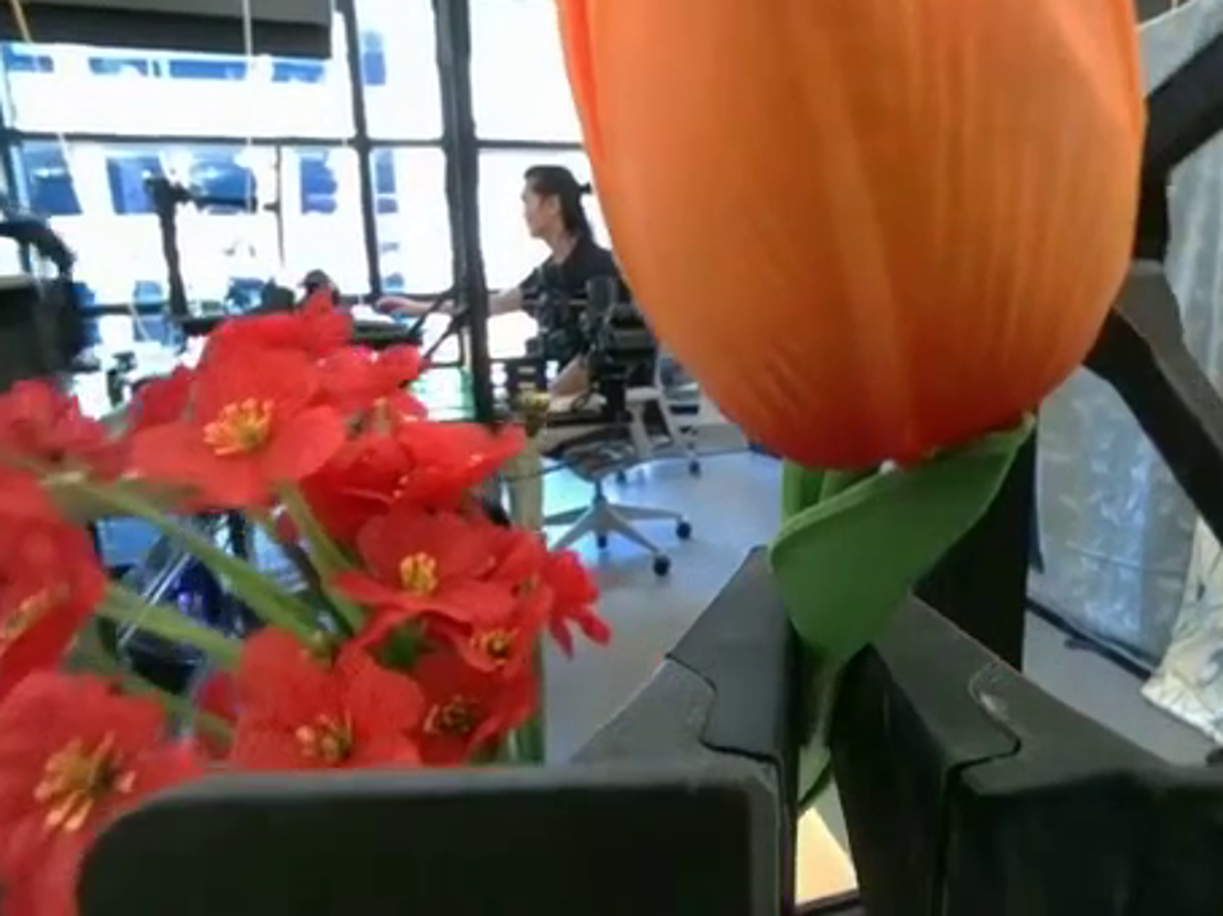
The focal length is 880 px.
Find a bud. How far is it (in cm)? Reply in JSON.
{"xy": [855, 192], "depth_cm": 6.3}
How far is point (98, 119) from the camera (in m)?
3.25
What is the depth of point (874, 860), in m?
0.08
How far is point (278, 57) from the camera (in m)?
3.34
